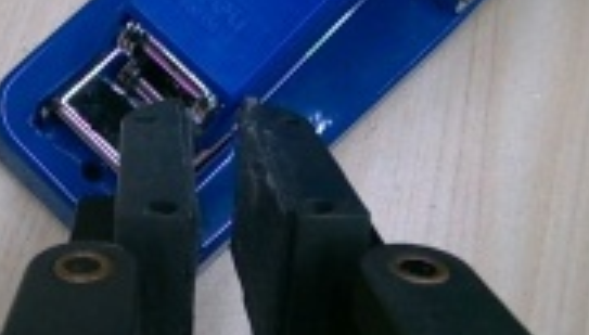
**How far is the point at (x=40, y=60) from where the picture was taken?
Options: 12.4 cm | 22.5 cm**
12.4 cm

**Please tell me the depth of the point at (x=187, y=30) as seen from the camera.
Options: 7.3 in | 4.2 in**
4.2 in

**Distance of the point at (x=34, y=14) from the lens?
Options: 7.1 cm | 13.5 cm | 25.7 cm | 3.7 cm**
13.5 cm

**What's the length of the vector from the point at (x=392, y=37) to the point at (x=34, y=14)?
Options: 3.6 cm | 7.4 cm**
7.4 cm

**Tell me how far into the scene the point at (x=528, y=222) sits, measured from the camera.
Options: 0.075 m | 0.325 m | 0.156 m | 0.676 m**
0.156 m

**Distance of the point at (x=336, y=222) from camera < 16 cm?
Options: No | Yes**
Yes

